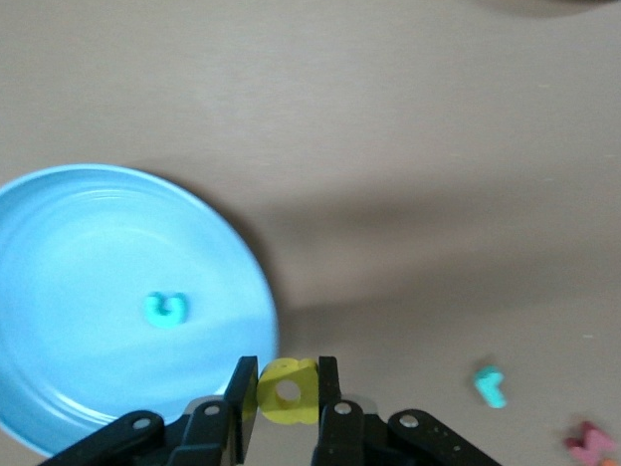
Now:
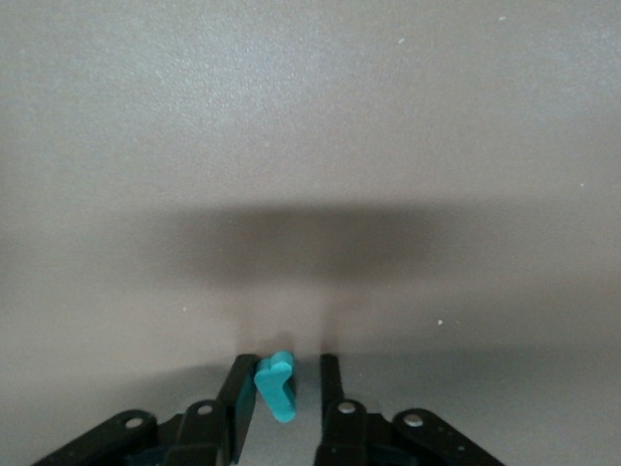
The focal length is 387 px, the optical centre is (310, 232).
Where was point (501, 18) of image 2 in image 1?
[610, 154]
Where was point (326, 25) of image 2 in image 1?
[503, 177]
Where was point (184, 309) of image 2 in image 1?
[428, 348]
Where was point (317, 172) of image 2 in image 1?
[504, 259]
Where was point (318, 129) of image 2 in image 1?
[503, 235]
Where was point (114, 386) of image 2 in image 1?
[389, 398]
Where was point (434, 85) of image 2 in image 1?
[571, 198]
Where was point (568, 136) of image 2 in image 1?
out of view
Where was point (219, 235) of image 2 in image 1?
[447, 303]
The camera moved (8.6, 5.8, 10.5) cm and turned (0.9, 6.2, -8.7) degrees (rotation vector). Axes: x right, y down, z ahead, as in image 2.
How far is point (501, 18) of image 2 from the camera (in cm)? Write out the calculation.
Match in image 1: (610, 154)
Lens distortion: small
Corrected for the turn = (610, 154) rotated by (-0.9, -6.2, 8.7) degrees = (555, 205)
Shift in y = 205 - 18 = 187 px
Pixels from centre = 205 - 232 = -27 px
Depth = (focal length * move down - pixels from centre * move ahead) / shift = (387 * 5.8 - (-27) * 10.5) / 187 = (2244.6 - (-283.5)) / 187 = 2528.1 / 187 = 13.5 cm
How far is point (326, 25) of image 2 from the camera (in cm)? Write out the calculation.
Match in image 1: (503, 177)
Lens distortion: small
Corrected for the turn = (503, 177) rotated by (-0.9, -6.2, 8.7) degrees = (458, 211)
Shift in y = 211 - 25 = 186 px
Pixels from centre = 211 - 232 = -21 px
Depth = (focal length * move down - pixels from centre * move ahead) / shift = (387 * 5.8 - (-21) * 10.5) / 186 = (2244.6 - (-220.5)) / 186 = 2465.1 / 186 = 13.3 cm
